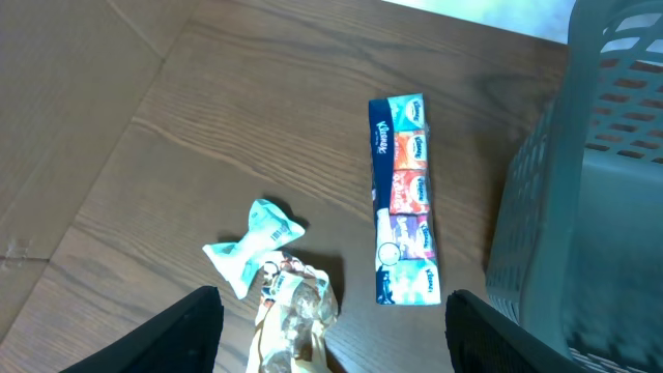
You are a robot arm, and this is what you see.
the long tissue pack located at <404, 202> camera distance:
41.0 centimetres
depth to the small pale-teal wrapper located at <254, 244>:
44.5 centimetres
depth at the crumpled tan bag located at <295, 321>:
41.5 centimetres
